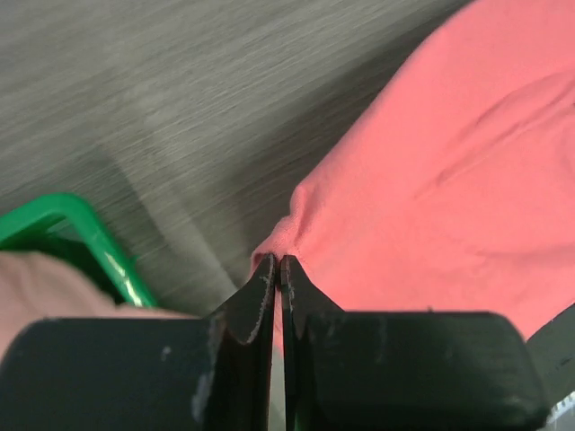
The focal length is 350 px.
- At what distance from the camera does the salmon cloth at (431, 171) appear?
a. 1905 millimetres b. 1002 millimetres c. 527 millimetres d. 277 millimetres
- d.
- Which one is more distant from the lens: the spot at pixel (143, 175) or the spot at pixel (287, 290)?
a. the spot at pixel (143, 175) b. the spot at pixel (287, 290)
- a.
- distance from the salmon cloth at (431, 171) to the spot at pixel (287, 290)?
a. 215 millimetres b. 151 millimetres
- a.
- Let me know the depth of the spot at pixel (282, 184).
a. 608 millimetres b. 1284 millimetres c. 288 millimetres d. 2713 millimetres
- c.
